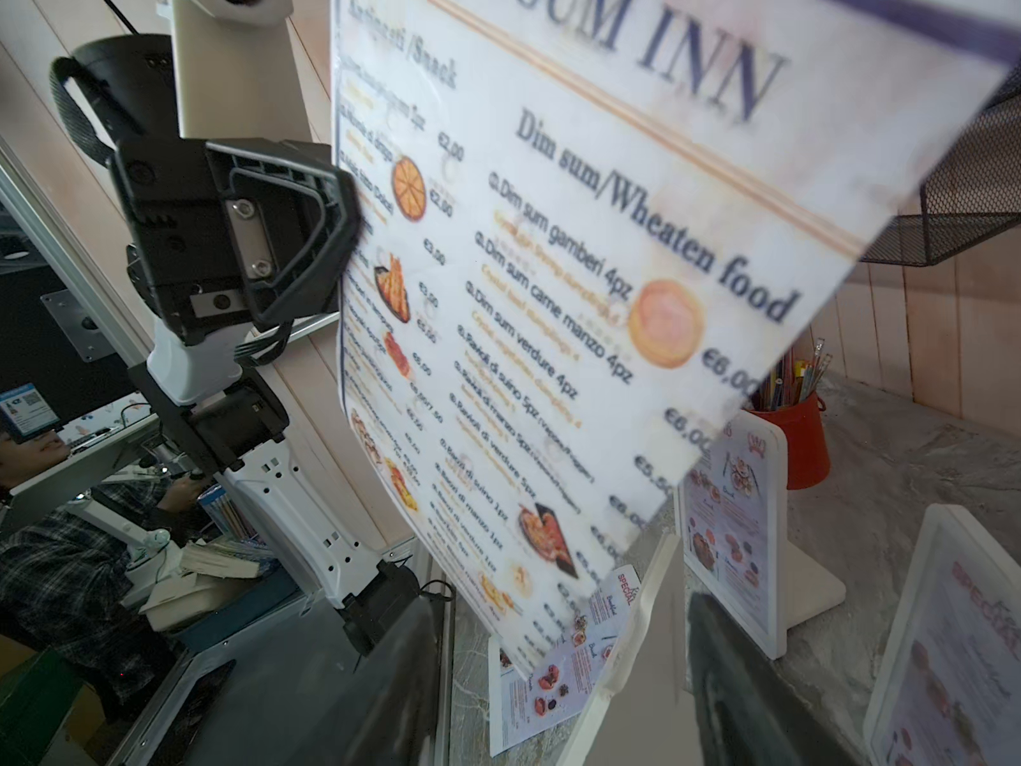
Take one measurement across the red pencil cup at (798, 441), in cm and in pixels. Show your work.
Physical span ≈ 11.1 cm
Opposite edges: (788, 407), (811, 486)
Span in the image = sqrt((811 - 788)^2 + (486 - 407)^2) = 82 px
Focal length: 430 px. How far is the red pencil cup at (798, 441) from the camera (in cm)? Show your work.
Distance = focal length * physical span / span in the image = 430 * 11.1 / 82 = 58.2 cm
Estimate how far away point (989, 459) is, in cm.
48.5
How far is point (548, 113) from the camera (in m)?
0.084
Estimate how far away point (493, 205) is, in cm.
10.3
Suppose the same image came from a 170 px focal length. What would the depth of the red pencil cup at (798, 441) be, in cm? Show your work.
Distance = focal length * physical span / span in the image = 170 * 11.1 / 82 = 23.0 cm
